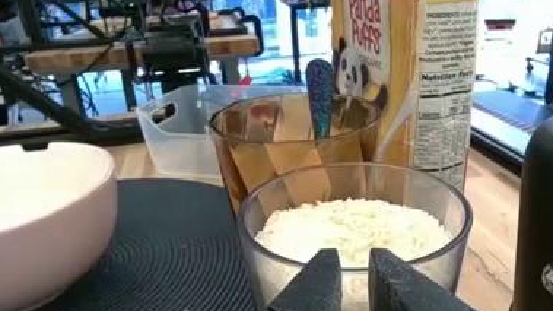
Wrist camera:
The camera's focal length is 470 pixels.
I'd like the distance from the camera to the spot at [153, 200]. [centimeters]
49.9 centimeters.
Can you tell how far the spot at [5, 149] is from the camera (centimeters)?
44.7 centimeters.
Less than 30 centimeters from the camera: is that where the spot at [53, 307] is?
Nope.
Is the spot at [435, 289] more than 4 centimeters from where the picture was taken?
Yep.
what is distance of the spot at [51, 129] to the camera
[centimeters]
74.3 centimeters.
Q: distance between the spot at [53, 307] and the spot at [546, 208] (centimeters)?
33.7 centimeters.
